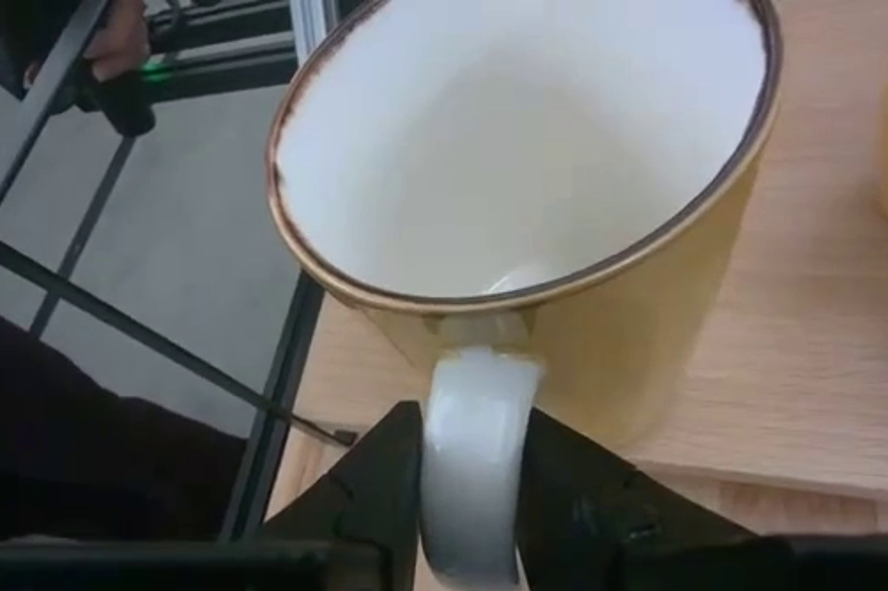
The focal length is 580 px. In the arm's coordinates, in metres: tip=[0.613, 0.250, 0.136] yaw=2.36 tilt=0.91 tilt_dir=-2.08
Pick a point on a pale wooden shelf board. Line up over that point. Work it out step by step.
Pale wooden shelf board: pixel (826, 356)
Spot straight below the gripper: (528, 506)
Offset right in the image ≈ 0.093 m
Offset up in the image ≈ 0.037 m
Image right, in the arm's axes = (cos(yaw), sin(yaw)) = (cos(2.36), sin(2.36)) = (-0.710, 0.704)
Image up, in the arm's axes = (-sin(yaw), cos(yaw)) = (-0.704, -0.710)
Move = offset right · image right + offset up · image up = 0.093 · (-0.710, 0.704) + 0.037 · (-0.704, -0.710) = (-0.092, 0.039) m
Goal = tip + move = (0.613, 0.250) + (-0.092, 0.039) = (0.521, 0.289) m
Length of the move = √((-0.092)² + 0.039²) = 0.100 m
Lined up before the move (within 0.02 m)? 0.100 ≥ 0.02, so no
